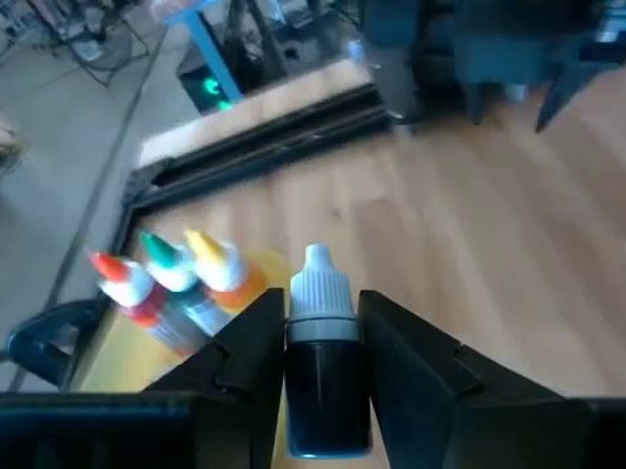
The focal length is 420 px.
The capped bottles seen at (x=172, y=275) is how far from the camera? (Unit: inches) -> Somewhere near 10.0in.
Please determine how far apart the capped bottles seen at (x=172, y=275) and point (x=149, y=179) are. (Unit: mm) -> I'd say 283mm.
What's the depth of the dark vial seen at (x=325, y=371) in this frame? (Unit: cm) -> It's roughly 8.8cm from the lens.
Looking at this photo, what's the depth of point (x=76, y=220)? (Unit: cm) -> Somewhere near 235.8cm.
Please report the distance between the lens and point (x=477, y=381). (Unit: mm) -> Approximately 63mm.
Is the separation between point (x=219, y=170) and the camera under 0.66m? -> Yep.
